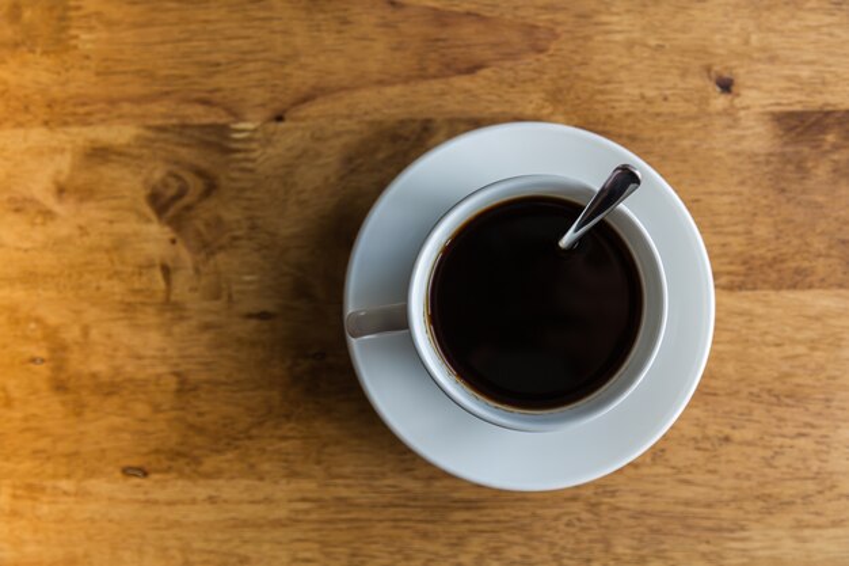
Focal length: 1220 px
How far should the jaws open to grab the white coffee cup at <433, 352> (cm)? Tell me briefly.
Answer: About 9.2 centimetres across.
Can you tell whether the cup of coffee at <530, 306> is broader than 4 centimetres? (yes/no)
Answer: yes
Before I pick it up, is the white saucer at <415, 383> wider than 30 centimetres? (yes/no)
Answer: no
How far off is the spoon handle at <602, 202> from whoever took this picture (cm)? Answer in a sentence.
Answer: The camera is 43.0 centimetres from the spoon handle at <602, 202>.
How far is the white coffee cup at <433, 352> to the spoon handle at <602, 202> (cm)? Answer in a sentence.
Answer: It's about 8.3 centimetres.
